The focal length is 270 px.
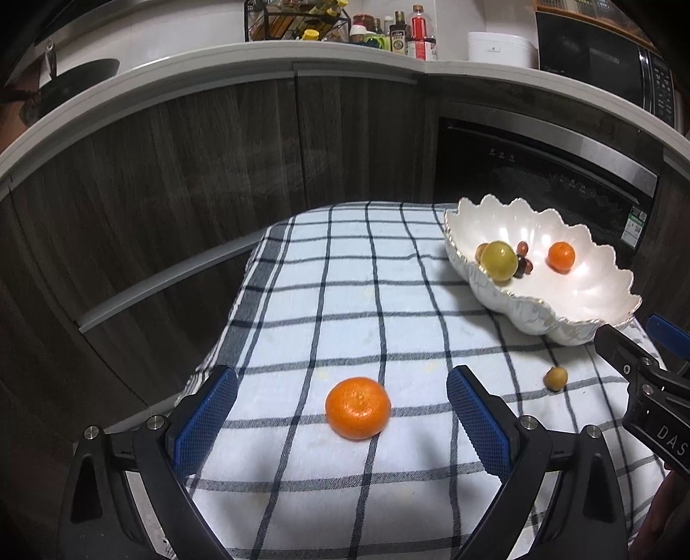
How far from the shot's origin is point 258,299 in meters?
0.282

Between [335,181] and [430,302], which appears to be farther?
[335,181]

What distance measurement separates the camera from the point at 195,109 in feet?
1.027

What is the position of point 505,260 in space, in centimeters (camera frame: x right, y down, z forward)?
(18.8, -3.8, 25.9)

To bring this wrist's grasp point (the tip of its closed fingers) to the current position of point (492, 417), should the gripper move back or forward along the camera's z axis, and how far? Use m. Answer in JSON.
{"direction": "back", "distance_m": 0.061}

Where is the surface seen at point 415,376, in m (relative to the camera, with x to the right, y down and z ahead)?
(0.062, 0.070, 0.208)

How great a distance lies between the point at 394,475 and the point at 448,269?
0.257m

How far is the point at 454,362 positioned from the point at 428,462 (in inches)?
3.79

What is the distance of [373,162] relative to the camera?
602 mm

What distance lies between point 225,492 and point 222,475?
1.3cm

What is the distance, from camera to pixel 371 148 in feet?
1.881

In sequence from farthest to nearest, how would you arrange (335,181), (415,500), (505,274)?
(335,181) > (505,274) > (415,500)

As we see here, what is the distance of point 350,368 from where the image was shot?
0.217 metres

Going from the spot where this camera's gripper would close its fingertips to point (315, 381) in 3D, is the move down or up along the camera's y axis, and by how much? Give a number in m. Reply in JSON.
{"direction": "down", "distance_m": 0.037}

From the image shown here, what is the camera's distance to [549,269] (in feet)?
0.982

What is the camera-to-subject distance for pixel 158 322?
0.471 m

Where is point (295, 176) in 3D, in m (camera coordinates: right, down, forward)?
(-0.095, -0.246, 0.508)

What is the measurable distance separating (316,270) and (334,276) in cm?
2.5

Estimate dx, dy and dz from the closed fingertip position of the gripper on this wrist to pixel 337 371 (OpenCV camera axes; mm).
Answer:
(-3, 30, 84)

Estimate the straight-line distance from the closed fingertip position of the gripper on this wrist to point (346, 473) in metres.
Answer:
0.087

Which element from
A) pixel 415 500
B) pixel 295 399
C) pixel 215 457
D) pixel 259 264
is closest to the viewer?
pixel 415 500

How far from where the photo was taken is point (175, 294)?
47.1 cm

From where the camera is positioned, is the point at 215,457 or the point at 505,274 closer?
the point at 215,457

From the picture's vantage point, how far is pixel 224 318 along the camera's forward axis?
57.4 cm

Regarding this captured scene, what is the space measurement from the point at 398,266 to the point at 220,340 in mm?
226

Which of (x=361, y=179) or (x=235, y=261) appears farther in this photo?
(x=361, y=179)

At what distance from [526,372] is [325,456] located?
193 mm
